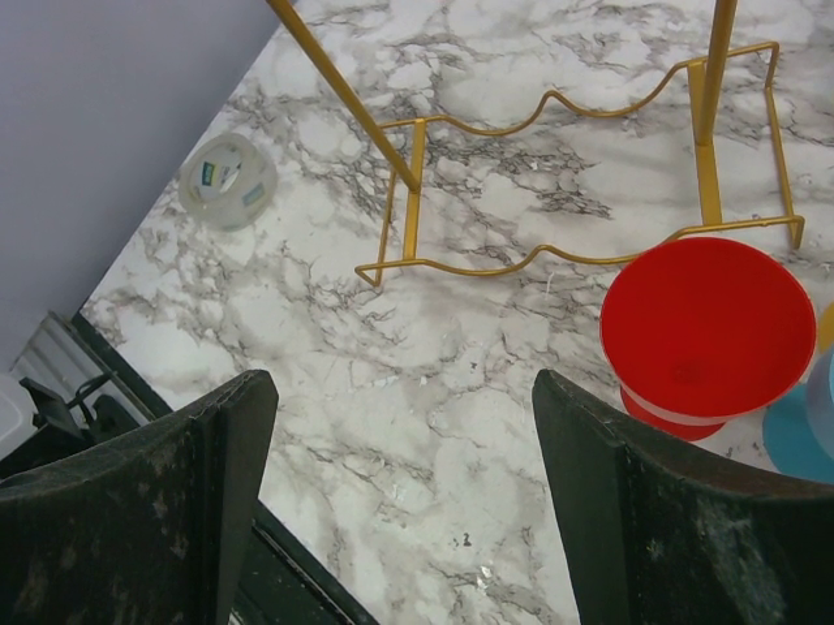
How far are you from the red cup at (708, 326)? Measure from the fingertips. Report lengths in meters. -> 0.201 m
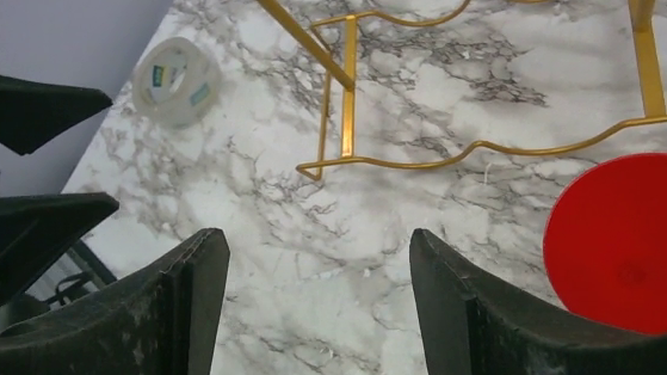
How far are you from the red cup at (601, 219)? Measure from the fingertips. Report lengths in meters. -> 0.166 m
